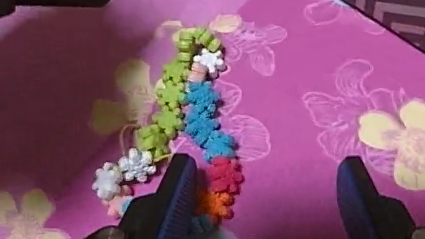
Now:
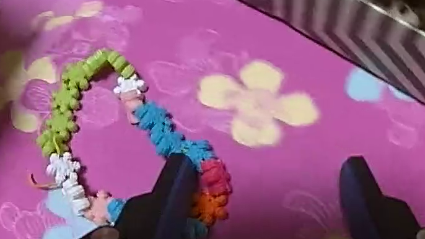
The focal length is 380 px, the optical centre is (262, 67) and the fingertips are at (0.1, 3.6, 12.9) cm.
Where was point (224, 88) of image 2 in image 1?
[384, 128]
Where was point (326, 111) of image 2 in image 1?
out of view
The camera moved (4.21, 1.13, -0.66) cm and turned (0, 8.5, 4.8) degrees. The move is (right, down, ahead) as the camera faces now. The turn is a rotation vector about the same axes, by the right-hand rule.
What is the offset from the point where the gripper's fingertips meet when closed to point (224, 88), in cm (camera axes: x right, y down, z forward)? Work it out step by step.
In image 1: (384, 128)
Lens distortion: small
Corrected for the turn = (384, 128) rotated by (0, -8.5, -4.8) degrees = (329, 118)
Shift in x = 329 − 224 = 105 px
Pixels from centre = 329 − 262 = 67 px
Depth = (focal length × move right − pixels from centre × move ahead) / shift = (380 × 4.21 − 67 × (-0.66)) / 105 = (1599.8 − (-44.22)) / 105 = 1644.02 / 105 = 15.7 cm
Right of the camera = (x − centre x) × depth / focal length = (224 − 262) × 15.7 / 380 = -1.6 cm
Down from the camera = (y − centre y) × depth / focal length = (88 − 67) × 15.7 / 380 = 0.9 cm
From the fingertips = (right, down, depth) − fingertips = (-1.6, 0.9, 15.7) − (0.1, 3.6, 12.9) = (-1.7, -2.7, 2.8) cm
Would the fingertips close on that exact spot? no
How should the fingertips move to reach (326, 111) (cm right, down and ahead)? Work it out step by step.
In image 1: out of view, so can't triangulate
Depth ≈ 14.6 cm
Right of the camera = (x − centre x) × depth / focal length = (326 − 262) × 14.6 / 380 = 2.5 cm
Down from the camera = (y − centre y) × depth / focal length = (111 − 67) × 14.6 / 380 = 1.7 cm
From the fingertips = (right, down, depth) − fingertips = (2.5, 1.7, 14.6) − (0.1, 3.6, 12.9) = (2.4, -1.9, 1.7) cm
Would the fingertips close on that exact spot? no
